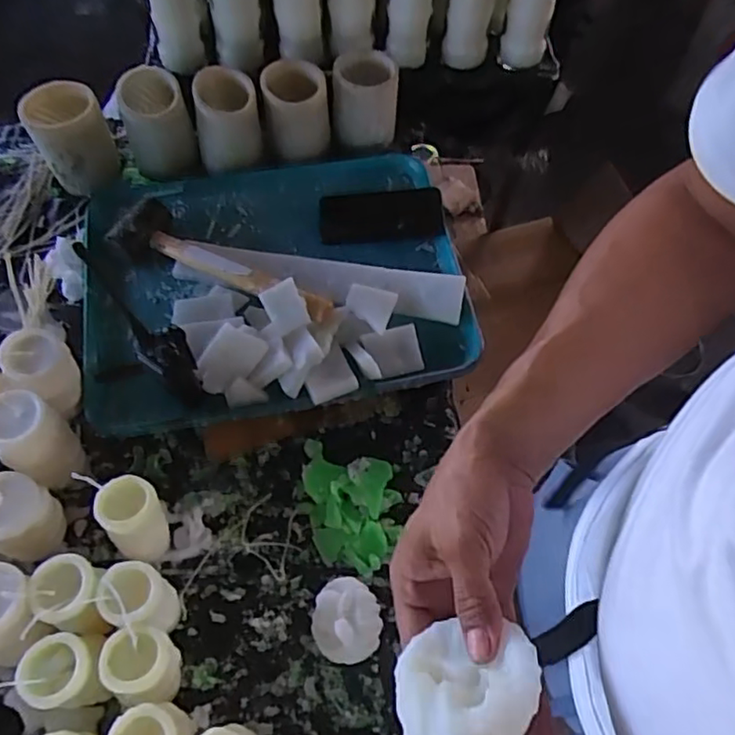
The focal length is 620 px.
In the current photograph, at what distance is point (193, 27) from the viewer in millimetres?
925

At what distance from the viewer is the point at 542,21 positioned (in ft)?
2.860

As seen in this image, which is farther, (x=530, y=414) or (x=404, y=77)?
(x=404, y=77)

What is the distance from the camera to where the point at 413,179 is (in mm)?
850

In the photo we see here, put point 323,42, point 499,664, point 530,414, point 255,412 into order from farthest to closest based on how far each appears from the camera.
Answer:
point 323,42 → point 255,412 → point 530,414 → point 499,664

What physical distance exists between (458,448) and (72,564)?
1.156ft

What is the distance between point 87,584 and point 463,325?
477mm

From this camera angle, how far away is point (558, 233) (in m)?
1.178

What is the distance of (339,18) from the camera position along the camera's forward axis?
0.934 metres

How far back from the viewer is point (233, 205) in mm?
863

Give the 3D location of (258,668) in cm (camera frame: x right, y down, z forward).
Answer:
(-10.3, 28.4, 58.8)

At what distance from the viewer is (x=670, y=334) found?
16.30 inches

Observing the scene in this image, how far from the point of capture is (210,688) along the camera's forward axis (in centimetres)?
57.8

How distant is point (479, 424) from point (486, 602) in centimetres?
11.0

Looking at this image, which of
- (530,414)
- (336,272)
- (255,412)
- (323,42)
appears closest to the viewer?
(530,414)

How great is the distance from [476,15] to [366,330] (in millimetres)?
497

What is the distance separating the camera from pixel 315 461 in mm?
680

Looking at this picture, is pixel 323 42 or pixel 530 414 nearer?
pixel 530 414

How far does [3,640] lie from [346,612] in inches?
11.01

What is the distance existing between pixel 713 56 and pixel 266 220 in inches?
70.99

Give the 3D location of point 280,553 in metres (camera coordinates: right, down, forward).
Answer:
(-0.089, 0.191, 0.640)

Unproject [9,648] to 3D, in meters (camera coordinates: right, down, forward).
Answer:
(-0.293, 0.230, 0.510)

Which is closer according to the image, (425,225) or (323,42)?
(425,225)
